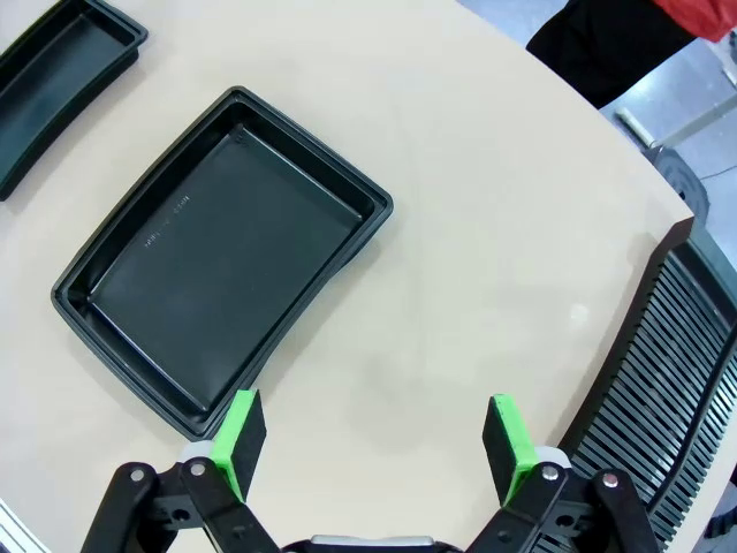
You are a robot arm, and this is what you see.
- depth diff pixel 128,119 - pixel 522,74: -2.3 inches.
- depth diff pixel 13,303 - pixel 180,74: -1.7 inches.
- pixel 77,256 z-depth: 8.4 inches.
